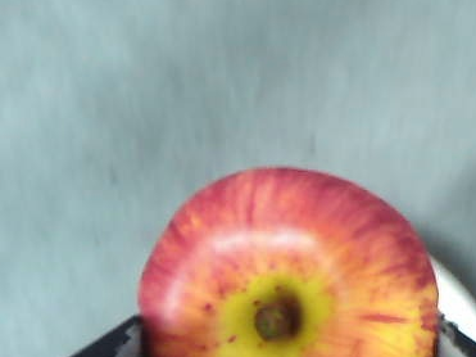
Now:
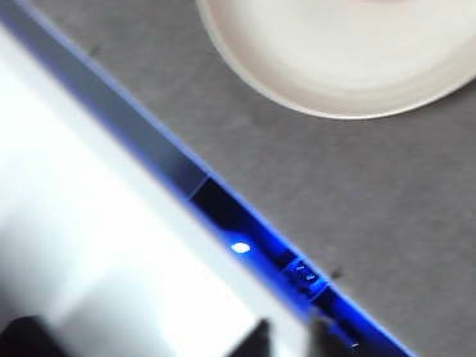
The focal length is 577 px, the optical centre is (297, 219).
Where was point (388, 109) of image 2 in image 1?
out of view
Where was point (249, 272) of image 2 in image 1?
out of view
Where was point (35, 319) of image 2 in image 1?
out of view
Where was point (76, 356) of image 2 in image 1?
out of view
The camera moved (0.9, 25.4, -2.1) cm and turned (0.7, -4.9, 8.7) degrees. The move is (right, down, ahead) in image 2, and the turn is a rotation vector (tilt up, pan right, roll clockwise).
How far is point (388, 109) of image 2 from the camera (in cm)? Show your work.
Match in image 1: out of view, so can't triangulate
Depth by eye ≈ 32.3 cm
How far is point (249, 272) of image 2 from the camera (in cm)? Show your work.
Match in image 1: out of view, so can't triangulate
Depth by eye ≈ 36.1 cm
